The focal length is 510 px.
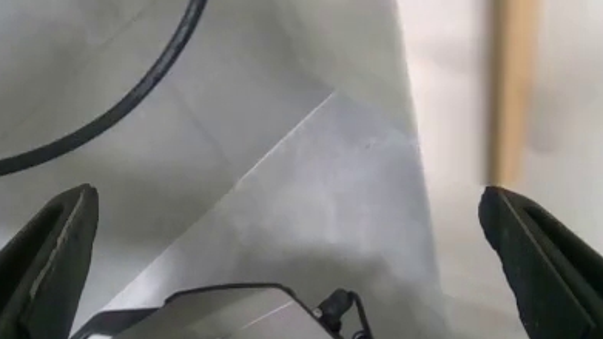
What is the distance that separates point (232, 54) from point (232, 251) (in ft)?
1.141

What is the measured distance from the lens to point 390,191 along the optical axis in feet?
2.907

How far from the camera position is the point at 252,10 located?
787mm

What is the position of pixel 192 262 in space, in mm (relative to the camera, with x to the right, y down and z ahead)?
(-206, 176, 921)

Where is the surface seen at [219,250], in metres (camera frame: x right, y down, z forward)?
(-0.153, 0.151, 0.917)

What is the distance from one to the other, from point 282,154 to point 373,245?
0.266m

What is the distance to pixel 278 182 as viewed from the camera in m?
0.959

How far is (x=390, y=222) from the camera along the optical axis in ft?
2.810

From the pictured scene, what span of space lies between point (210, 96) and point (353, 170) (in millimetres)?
288

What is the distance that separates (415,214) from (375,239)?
0.256 feet

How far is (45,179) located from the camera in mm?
742

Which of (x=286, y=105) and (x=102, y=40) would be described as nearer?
(x=102, y=40)

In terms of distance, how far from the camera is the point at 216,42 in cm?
80.3

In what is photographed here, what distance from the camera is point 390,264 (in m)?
0.818

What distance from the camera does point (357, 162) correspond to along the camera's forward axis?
93.1cm

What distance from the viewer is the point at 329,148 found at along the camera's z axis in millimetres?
964

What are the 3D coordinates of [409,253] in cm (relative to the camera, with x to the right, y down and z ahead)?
(17.2, 13.7, 82.1)

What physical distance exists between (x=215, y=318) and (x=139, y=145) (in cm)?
35.4

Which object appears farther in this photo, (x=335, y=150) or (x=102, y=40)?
(x=335, y=150)

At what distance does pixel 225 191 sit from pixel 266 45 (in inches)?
11.59
